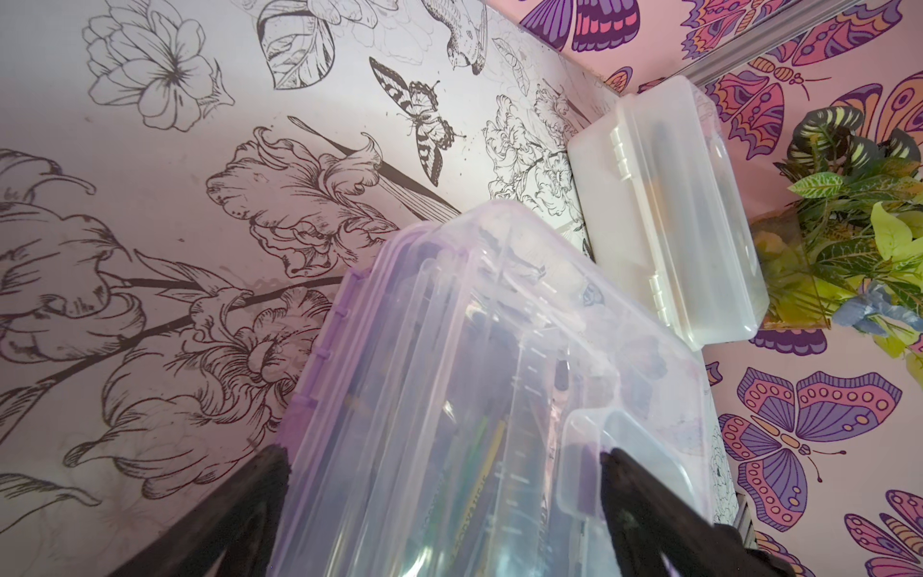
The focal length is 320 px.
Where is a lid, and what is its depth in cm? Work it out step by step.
Location: (668, 231)
Endpoints: (630, 94), (700, 346)
Apparent size = √((700 - 630)² + (346 - 94)²) = 262 px
True size ≈ 25.7 cm
Distance from the camera = focal length × true size / apparent size = 320 × 25.7 / 262 = 31.4 cm
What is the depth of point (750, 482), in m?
0.58
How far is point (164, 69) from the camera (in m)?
0.16
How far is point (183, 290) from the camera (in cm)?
14.7
